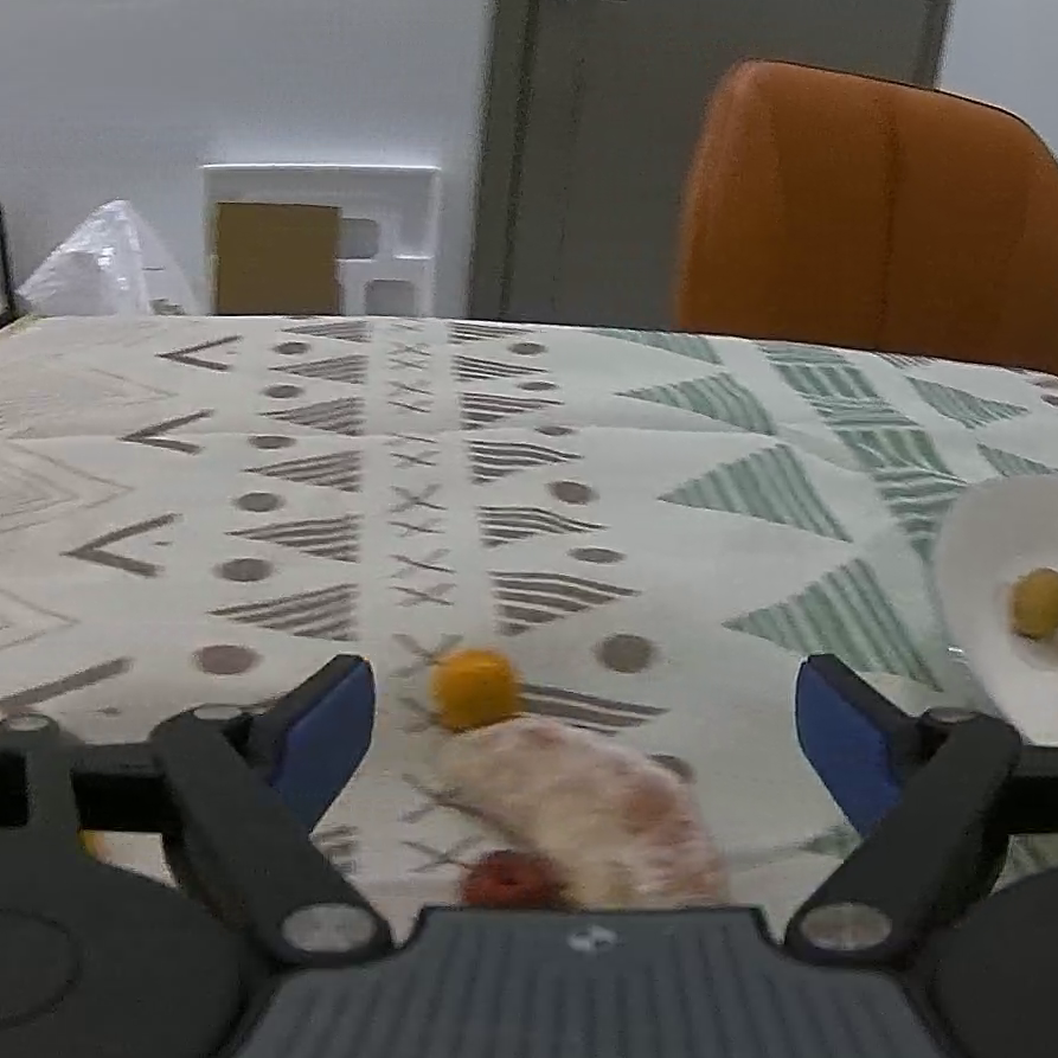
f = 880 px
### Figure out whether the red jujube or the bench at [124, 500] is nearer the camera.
The red jujube.

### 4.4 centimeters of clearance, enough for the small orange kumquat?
Yes.

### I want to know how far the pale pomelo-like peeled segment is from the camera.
21.7 centimeters.

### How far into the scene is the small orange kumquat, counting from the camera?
24.0 centimeters.

